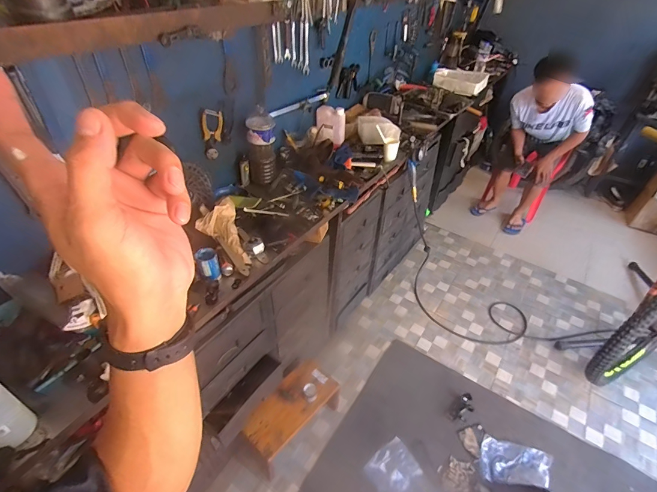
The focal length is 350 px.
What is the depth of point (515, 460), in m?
1.415
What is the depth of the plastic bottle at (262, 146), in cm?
133.4
